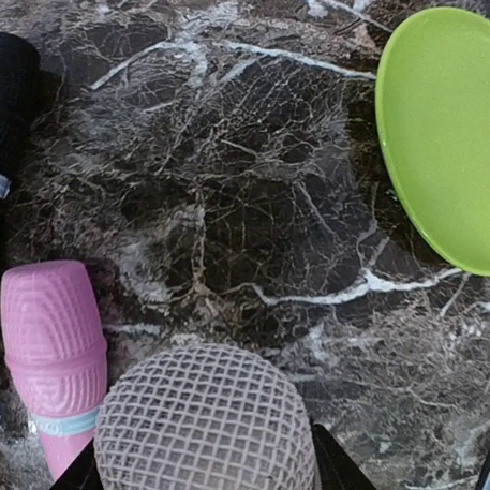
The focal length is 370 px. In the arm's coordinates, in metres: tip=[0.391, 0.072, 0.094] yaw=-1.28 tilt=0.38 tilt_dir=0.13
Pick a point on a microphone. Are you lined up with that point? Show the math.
Microphone: at (204, 426)
Going straight down, the gripper lands at: (201, 354)
Gap right in the image ≈ -0.004 m
Gap up in the image ≈ 0.023 m (as if seen from straight overhead; perspective puts the point's pixel below the landing spot)
Image right, in the arm's axes = (cos(yaw), sin(yaw)) = (cos(-1.28), sin(-1.28)) = (0.287, -0.958)
Image up, in the arm's axes = (-sin(yaw), cos(yaw)) = (0.958, 0.287)
Move = gap right × image right + gap up × image up = -0.004 × (0.287, -0.958) + 0.023 × (0.958, 0.287) = (0.021, 0.010) m
Target = tip + move = (0.391, 0.072) + (0.021, 0.010) = (0.412, 0.082) m
Length of the move = √(0.021² + 0.010²) = 0.023 m
Lined up (within 0.02 m)? 0.023 ≥ 0.02, so no
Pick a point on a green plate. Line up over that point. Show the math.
Green plate: at (469, 122)
Going straight down, the gripper lands at: (201, 354)
Gap right in the image ≈ 0.148 m
Gap up in the image ≈ 0.122 m
Image right, in the arm's axes = (cos(yaw), sin(yaw)) = (cos(-1.28), sin(-1.28)) = (0.287, -0.958)
Image up, in the arm's axes = (-sin(yaw), cos(yaw)) = (0.958, 0.287)
Move = gap right × image right + gap up × image up = 0.148 × (0.287, -0.958) + 0.122 × (0.958, 0.287) = (0.159, -0.107) m
Target = tip + move = (0.391, 0.072) + (0.159, -0.107) = (0.550, -0.035) m
Length of the move = √(0.159² + (-0.107)²) = 0.192 m
Lined up before moving (within 0.02 m)? 0.192 ≥ 0.02, so no
